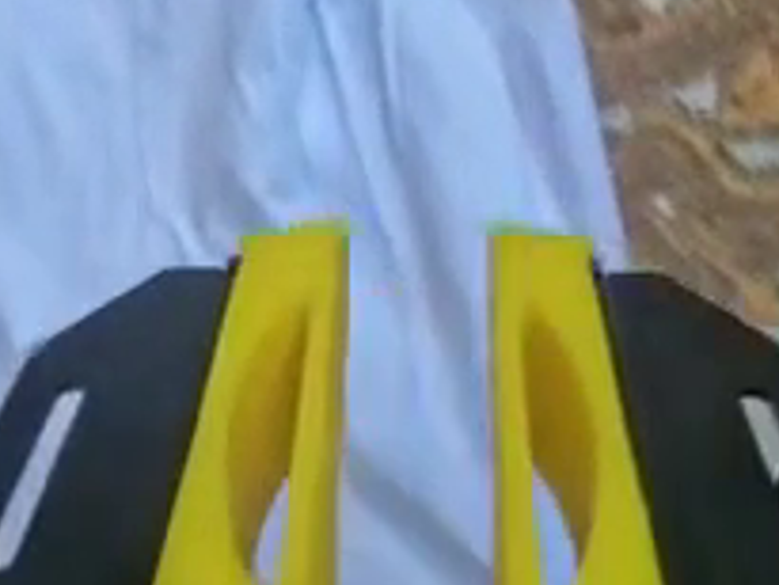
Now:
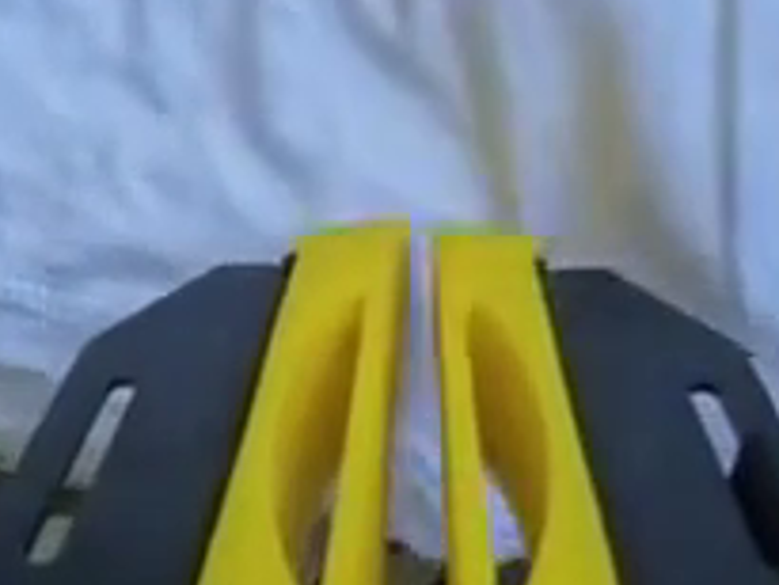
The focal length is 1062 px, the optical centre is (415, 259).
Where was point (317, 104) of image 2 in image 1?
hidden
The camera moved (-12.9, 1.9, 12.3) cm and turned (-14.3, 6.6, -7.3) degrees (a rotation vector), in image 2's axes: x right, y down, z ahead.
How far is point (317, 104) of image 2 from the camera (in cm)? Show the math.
In image 1: hidden, so can't triangulate
Depth by eye ≈ 16.3 cm
